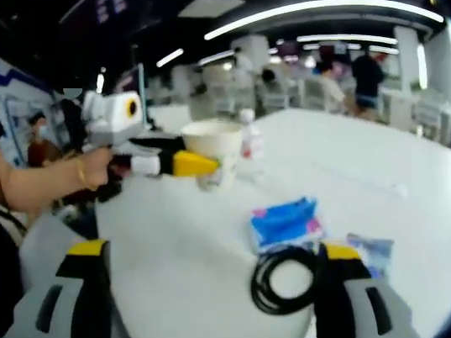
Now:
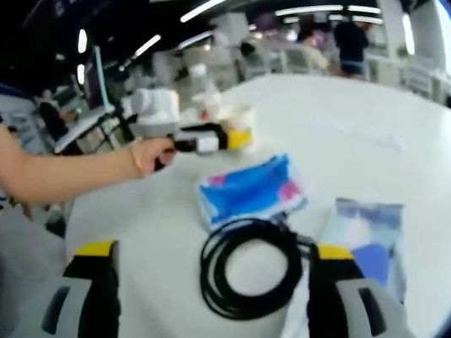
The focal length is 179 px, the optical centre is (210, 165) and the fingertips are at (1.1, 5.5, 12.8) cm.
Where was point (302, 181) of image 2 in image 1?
[323, 219]
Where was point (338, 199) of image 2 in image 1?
[348, 235]
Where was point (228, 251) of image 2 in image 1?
[272, 267]
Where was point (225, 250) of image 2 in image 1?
[270, 266]
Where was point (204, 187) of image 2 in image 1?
[253, 219]
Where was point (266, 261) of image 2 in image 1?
[297, 275]
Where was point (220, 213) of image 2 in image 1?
[264, 239]
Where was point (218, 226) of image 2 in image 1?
[264, 249]
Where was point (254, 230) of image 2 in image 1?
[289, 253]
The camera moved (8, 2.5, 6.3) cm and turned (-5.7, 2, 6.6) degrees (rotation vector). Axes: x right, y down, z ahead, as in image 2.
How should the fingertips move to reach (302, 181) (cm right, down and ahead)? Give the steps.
In image 1: (323, 219)
Lens distortion: too large to triangulate
Depth by eye ~ 23.5 cm
Right of the camera ~ 13.3 cm
Down from the camera ~ 2.4 cm
From the fingertips = (right, down, depth) - fingertips = (13.3, 2.4, 23.5) - (1.1, 5.5, 12.8) = (12.2, -3.1, 10.7) cm
If I closed now, would that point be between the fingertips? no
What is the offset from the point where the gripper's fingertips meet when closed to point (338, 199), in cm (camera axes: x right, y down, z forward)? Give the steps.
In image 1: (348, 235)
Lens distortion: too large to triangulate
Depth by eye ~ 17.3 cm
Right of the camera ~ 15.3 cm
Down from the camera ~ 4.1 cm
From the fingertips = (right, down, depth) - fingertips = (15.3, 4.1, 17.3) - (1.1, 5.5, 12.8) = (14.2, -1.4, 4.5) cm
If I closed now, would that point be between the fingertips? no
